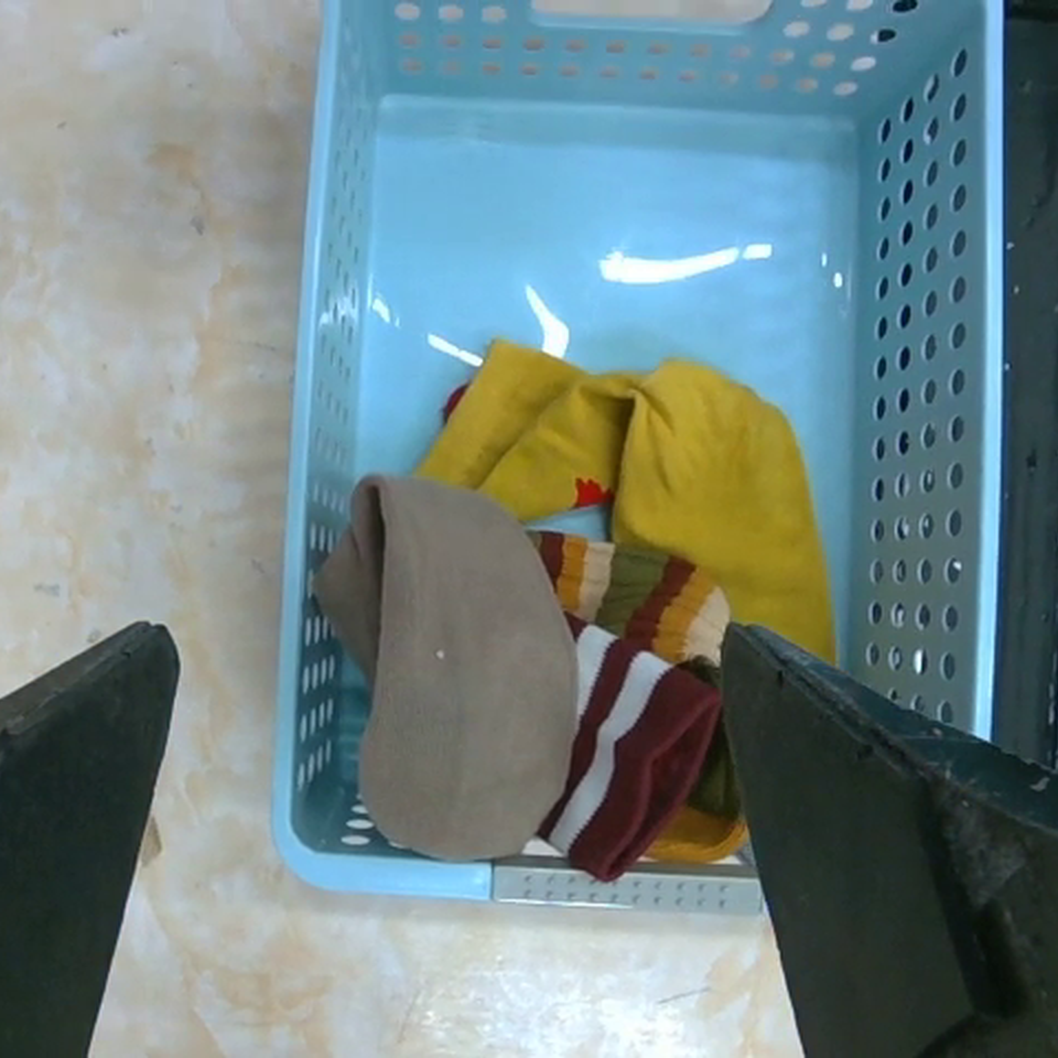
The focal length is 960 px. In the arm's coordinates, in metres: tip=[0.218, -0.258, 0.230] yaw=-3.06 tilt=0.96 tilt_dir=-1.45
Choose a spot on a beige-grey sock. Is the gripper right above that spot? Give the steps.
Beige-grey sock: at (433, 589)
Where the gripper would land: (465, 637)
Gap right in the picture ≈ -0.009 m
Gap up in the picture ≈ 0.014 m
Picture right, in the arm's axes = (cos(yaw), sin(yaw)) = (cos(-3.06), sin(-3.06)) = (-0.997, -0.082)
Picture up, in the arm's axes = (-sin(yaw), cos(yaw)) = (0.082, -0.997)
Move = gap right · picture right + gap up · picture up = -0.009 · (-0.997, -0.082) + 0.014 · (0.082, -0.997) = (0.010, -0.013) m
New position = tip + move = (0.218, -0.258) + (0.010, -0.013) = (0.228, -0.271) m
Distance to move = √(0.010² + (-0.013)²) = 0.016 m
Lined up (within 0.02 m)? 0.016 < 0.02, so yes
